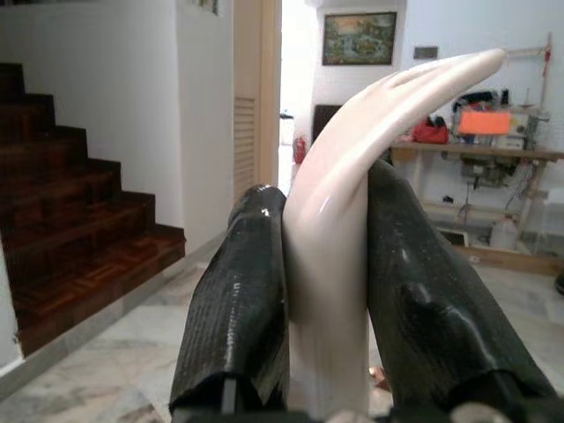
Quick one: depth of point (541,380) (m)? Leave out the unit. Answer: 0.071
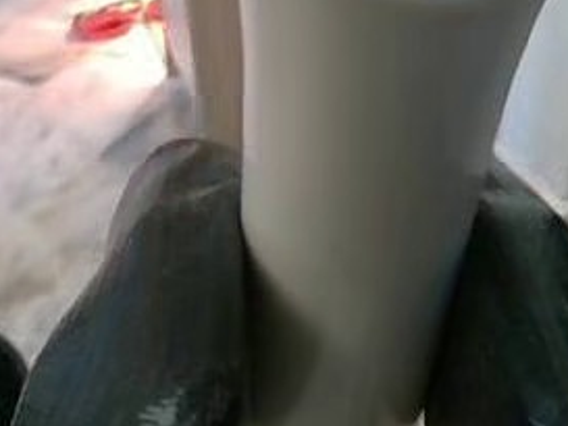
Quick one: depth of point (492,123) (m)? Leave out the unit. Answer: 0.068
